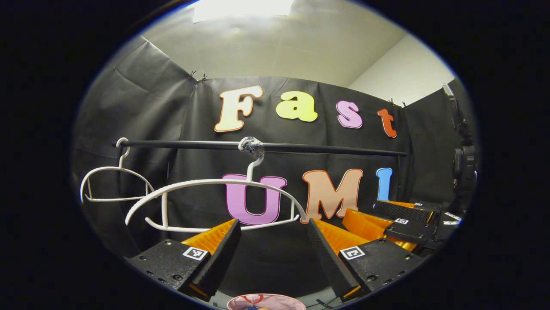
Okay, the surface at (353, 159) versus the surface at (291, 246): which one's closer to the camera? The surface at (291, 246).
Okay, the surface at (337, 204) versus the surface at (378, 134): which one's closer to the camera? The surface at (337, 204).
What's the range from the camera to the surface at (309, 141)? 65.1 cm.
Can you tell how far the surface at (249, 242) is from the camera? 51.8 cm.
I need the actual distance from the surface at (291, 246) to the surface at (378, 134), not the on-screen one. 90.6 cm.
